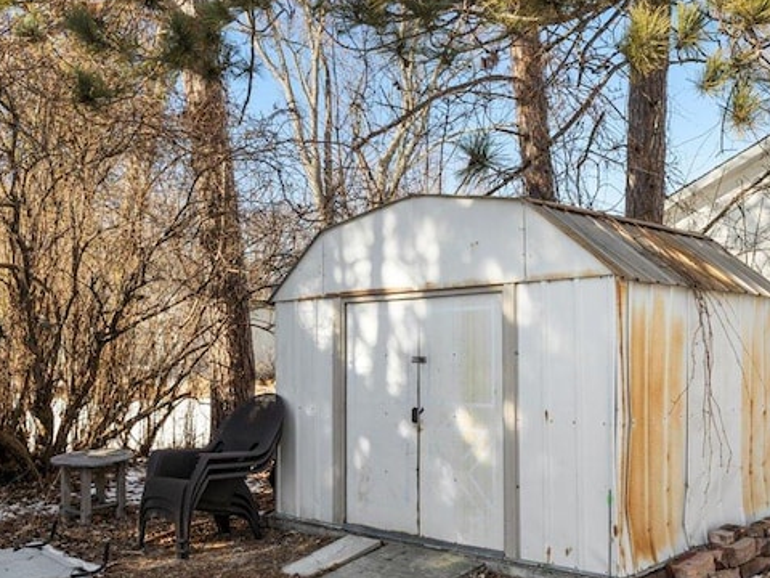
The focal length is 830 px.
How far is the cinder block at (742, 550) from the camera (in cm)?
488.9
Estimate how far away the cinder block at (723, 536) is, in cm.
494.9
